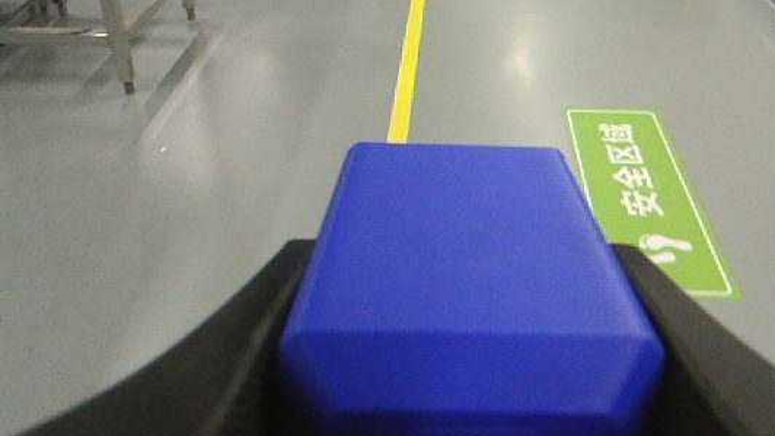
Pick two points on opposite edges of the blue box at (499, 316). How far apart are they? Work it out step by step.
Actual size ~ 4.5 cm
Edges: (290, 316), (646, 316)
Size in pixels = 646 - 290 = 356 px
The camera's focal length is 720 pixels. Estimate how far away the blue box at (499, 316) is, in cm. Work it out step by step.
Distance = focal length * actual size / size in pixels = 720 * 4.5 / 356 = 9.1 cm
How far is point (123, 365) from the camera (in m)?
1.297
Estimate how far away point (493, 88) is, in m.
2.244
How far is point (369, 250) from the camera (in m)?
0.105
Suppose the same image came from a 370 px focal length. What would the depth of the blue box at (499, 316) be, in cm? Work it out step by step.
Distance = focal length * actual size / size in pixels = 370 * 4.5 / 356 = 4.7 cm
